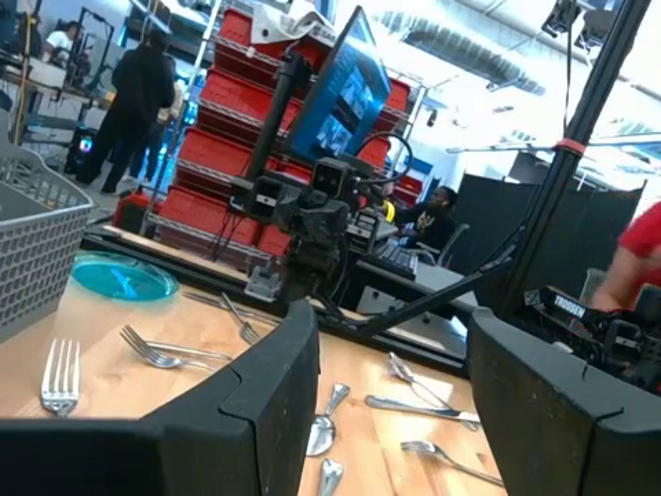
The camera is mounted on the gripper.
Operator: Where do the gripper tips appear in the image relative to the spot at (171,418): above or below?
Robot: The gripper tips appear above the spot at (171,418) in the image.
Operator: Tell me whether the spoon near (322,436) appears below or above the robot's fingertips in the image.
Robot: The spoon near (322,436) appears below the robot's fingertips in the image.
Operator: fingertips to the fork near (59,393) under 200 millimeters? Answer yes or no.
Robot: No.
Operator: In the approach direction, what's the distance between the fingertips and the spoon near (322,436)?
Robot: Roughly 266 millimeters.
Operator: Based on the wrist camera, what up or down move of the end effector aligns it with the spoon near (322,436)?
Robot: Roughly 275 millimeters down.
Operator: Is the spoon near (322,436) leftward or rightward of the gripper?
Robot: Left, I think.
